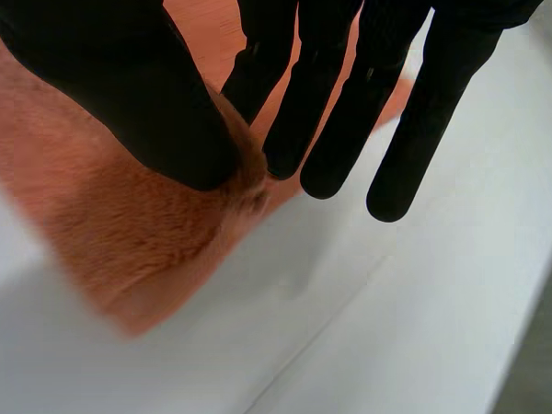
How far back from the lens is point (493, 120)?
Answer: 379 mm
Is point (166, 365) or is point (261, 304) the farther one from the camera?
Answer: point (261, 304)
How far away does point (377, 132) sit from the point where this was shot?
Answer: 282 mm
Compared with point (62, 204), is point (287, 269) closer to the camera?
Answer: nope
